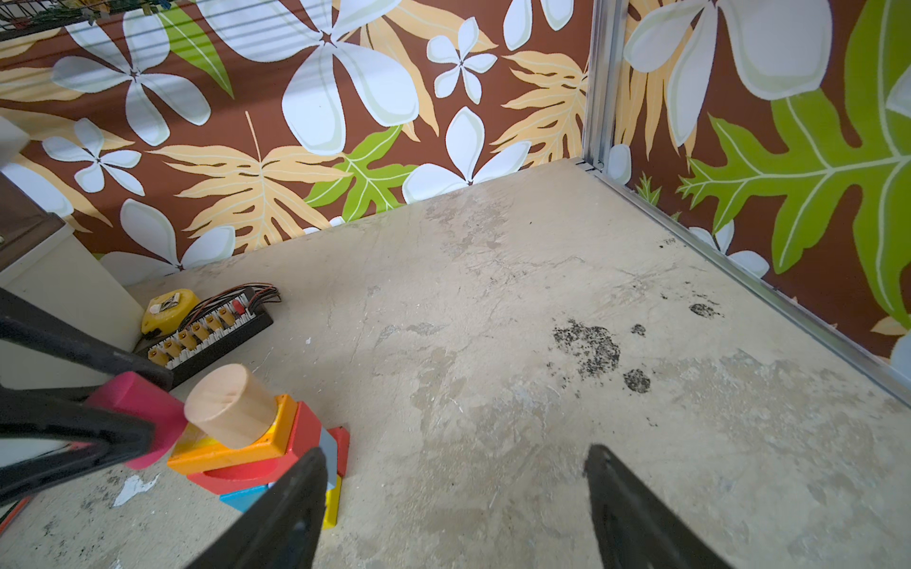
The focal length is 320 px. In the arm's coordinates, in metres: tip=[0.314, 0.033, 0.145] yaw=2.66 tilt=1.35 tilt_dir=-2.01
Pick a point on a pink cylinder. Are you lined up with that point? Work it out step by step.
Pink cylinder: pixel (128, 396)
Going straight down, the gripper lands: below the image
Offset right in the image ≈ -0.141 m
Offset up in the image ≈ 0.037 m
Image right, in the arm's axes = (cos(yaw), sin(yaw)) = (cos(2.66), sin(2.66)) = (-0.886, 0.463)
Image up, in the arm's axes = (-sin(yaw), cos(yaw)) = (-0.463, -0.886)
Move = offset right × image right + offset up × image up = -0.141 × (-0.886, 0.463) + 0.037 × (-0.463, -0.886) = (0.108, -0.098) m
Goal = tip + move = (0.314, 0.033) + (0.108, -0.098) = (0.422, -0.065) m
Distance to move = √(0.108² + (-0.098)²) = 0.146 m
Lined up (within 0.02 m)? 0.146 ≥ 0.02, so no
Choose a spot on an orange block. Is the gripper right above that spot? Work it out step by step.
Orange block: pixel (197, 455)
Going straight down, the gripper lands: below the image
Offset right in the image ≈ -0.145 m
Offset up in the image ≈ 0.035 m
Image right, in the arm's axes = (cos(yaw), sin(yaw)) = (cos(2.66), sin(2.66)) = (-0.886, 0.463)
Image up, in the arm's axes = (-sin(yaw), cos(yaw)) = (-0.463, -0.886)
Move = offset right × image right + offset up × image up = -0.145 × (-0.886, 0.463) + 0.035 × (-0.463, -0.886) = (0.112, -0.098) m
Goal = tip + move = (0.314, 0.033) + (0.112, -0.098) = (0.426, -0.065) m
Distance to move = √(0.112² + (-0.098)²) = 0.149 m
Lined up (within 0.02 m)? 0.149 ≥ 0.02, so no
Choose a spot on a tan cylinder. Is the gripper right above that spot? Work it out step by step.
Tan cylinder: pixel (232, 408)
Going straight down, the gripper lands: below the image
Offset right in the image ≈ -0.108 m
Offset up in the image ≈ 0.040 m
Image right, in the arm's axes = (cos(yaw), sin(yaw)) = (cos(2.66), sin(2.66)) = (-0.886, 0.463)
Image up, in the arm's axes = (-sin(yaw), cos(yaw)) = (-0.463, -0.886)
Move = offset right × image right + offset up × image up = -0.108 × (-0.886, 0.463) + 0.040 × (-0.463, -0.886) = (0.077, -0.085) m
Goal = tip + move = (0.314, 0.033) + (0.077, -0.085) = (0.391, -0.052) m
Distance to move = √(0.077² + (-0.085)²) = 0.115 m
Lined up (within 0.02 m)? 0.115 ≥ 0.02, so no
